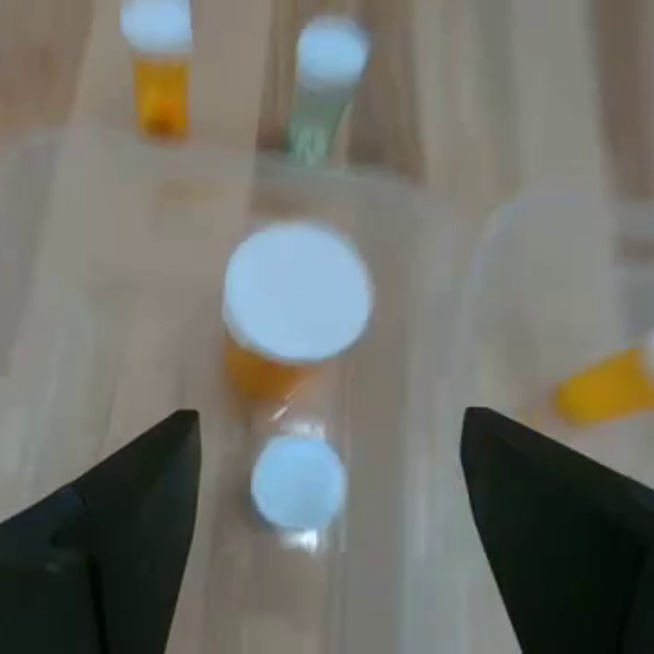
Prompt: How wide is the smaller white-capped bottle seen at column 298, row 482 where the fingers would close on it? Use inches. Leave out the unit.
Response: 1.0

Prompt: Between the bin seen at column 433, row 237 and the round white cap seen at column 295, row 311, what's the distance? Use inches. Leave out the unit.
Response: 4.9

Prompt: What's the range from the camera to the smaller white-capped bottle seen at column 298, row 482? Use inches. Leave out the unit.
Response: 6.3

